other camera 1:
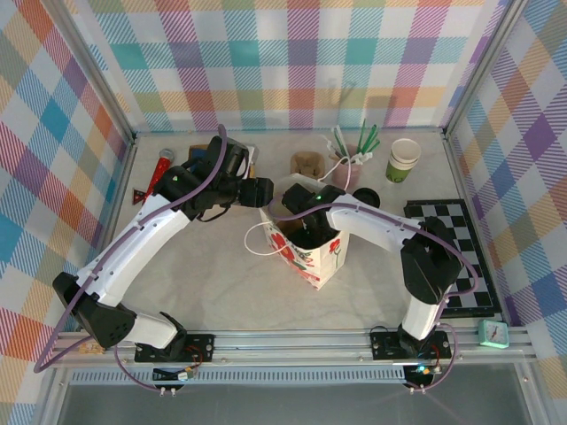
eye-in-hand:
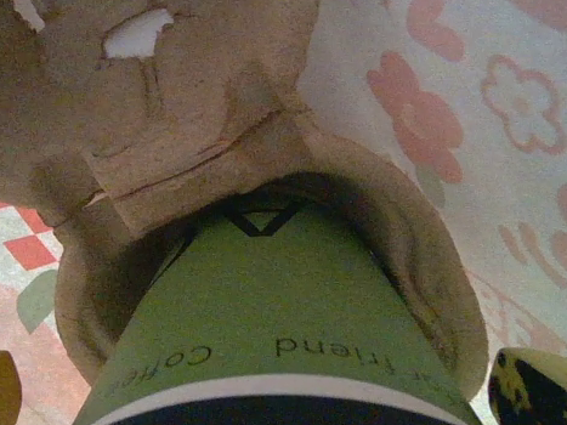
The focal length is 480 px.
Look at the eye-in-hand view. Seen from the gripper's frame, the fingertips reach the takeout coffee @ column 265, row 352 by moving 0.1 in right, 0.8 in up and 0.6 in back.
